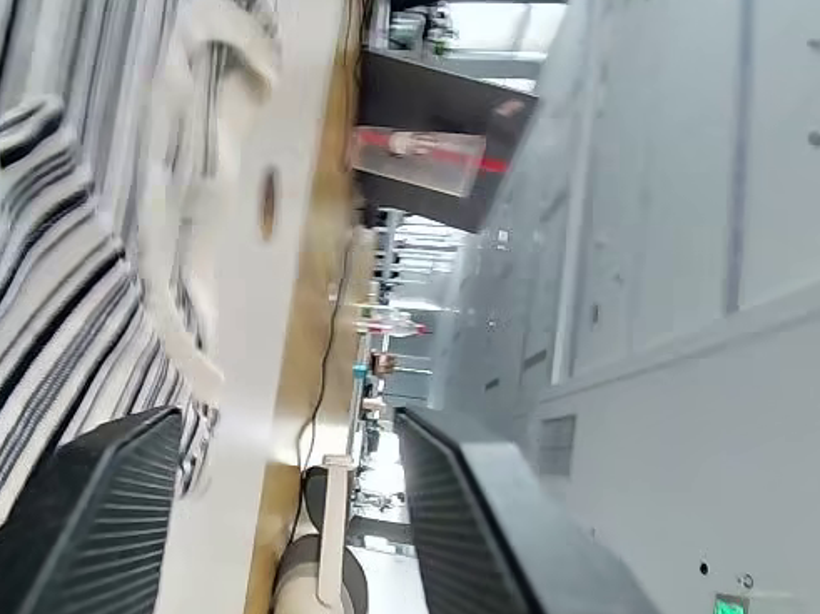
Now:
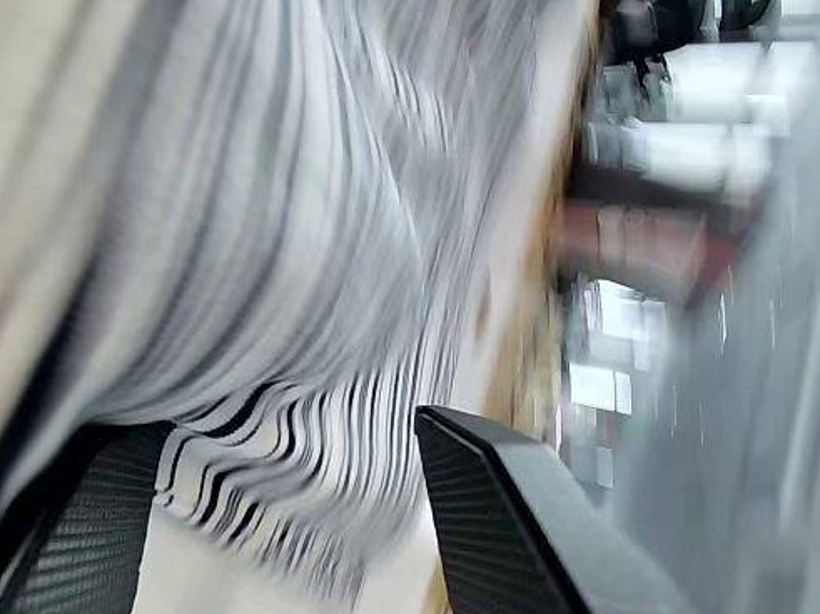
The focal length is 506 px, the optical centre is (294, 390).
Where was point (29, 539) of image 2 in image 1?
on the gripper
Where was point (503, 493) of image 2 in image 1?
on the gripper
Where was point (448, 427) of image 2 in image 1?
on the gripper
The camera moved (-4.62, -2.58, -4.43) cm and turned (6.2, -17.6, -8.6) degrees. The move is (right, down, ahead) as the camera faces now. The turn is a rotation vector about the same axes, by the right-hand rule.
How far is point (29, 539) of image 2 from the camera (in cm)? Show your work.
Same point in image 1: it moves with the camera, so can't triangulate
Depth by eye ≈ 6.2 cm
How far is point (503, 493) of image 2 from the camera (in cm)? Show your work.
Same point in image 1: it moves with the camera, so can't triangulate
Depth by eye ≈ 6.6 cm
